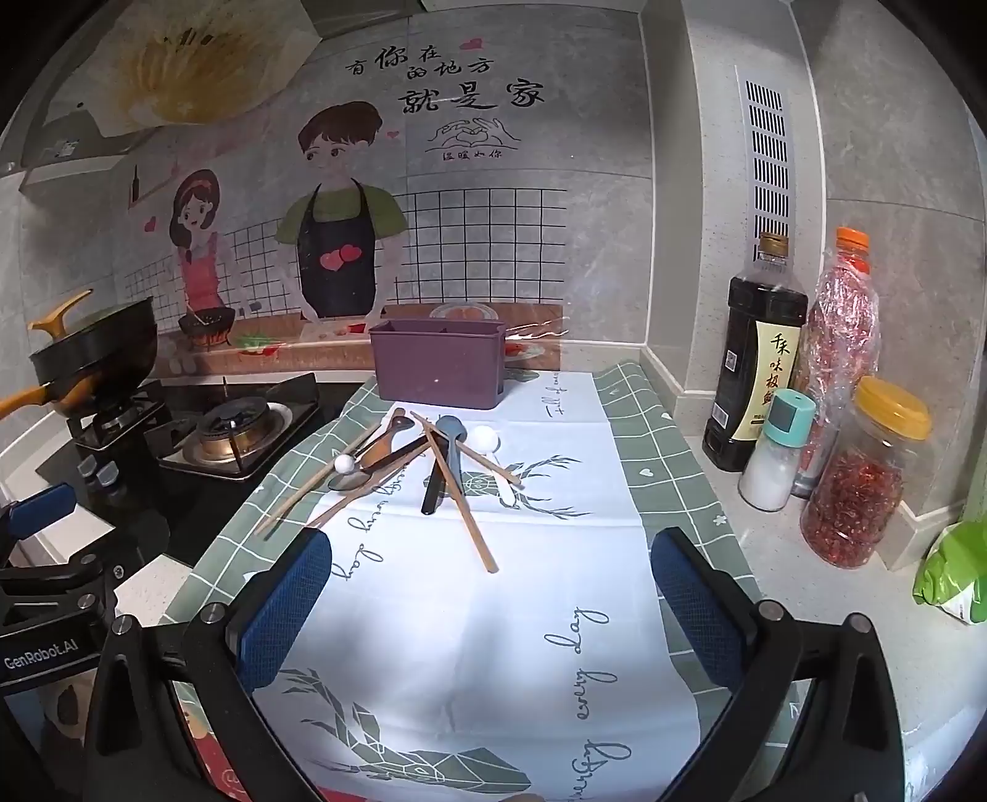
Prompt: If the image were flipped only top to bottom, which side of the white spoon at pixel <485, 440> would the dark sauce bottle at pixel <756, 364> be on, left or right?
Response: right

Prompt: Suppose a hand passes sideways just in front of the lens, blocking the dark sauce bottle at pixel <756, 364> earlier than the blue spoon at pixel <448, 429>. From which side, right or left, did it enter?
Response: right

